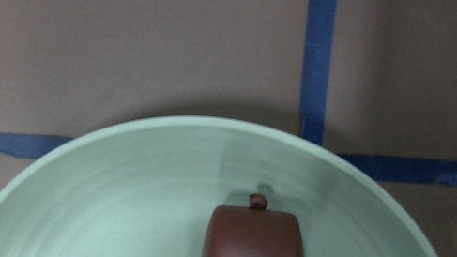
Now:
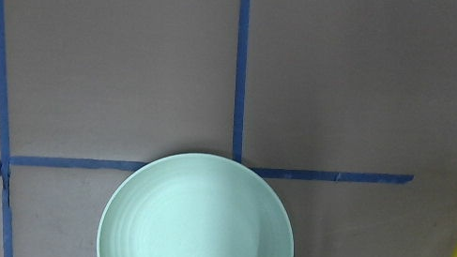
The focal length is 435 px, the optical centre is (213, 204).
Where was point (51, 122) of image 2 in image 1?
out of view
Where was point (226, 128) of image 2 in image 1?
[285, 43]
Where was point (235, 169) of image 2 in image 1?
[307, 164]
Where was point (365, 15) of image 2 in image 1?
out of view
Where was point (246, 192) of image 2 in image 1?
[334, 225]
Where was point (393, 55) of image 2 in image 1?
out of view
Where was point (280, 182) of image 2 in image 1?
[426, 195]
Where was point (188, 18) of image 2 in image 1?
out of view
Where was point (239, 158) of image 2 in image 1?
[318, 131]
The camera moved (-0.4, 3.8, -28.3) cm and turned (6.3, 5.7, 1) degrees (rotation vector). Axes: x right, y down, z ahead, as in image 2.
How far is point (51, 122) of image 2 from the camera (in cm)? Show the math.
Match in image 1: out of view, so can't triangulate
Depth by eye ≈ 44.8 cm
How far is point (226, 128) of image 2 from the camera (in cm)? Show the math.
Match in image 1: (285, 43)
Lens distortion: small
Without the rotation = (285, 43) rotated by (-6.3, -5.7, -1) degrees = (237, 96)
Shift in y = 96 − 128 = -32 px
Pixels from centre = 96 − 204 = -108 px
Depth = (focal length × move down − pixels from centre × move ahead) ÷ shift = (435 × 3.8 − (-108) × (-28.3)) ÷ (-32) = (1653 − 3056.4) ÷ (-32) = -1403.4 ÷ (-32) = 43.9 cm
